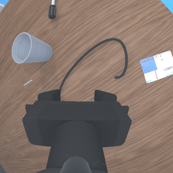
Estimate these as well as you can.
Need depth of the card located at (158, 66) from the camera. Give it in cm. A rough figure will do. approximately 21 centimeters
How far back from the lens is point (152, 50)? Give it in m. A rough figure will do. approximately 0.21 meters
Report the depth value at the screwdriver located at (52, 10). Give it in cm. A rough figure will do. approximately 25 centimeters
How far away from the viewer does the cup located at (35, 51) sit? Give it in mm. approximately 213 millimeters
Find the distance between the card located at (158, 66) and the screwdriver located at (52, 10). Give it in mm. approximately 309 millimeters
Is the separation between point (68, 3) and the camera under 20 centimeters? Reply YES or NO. NO
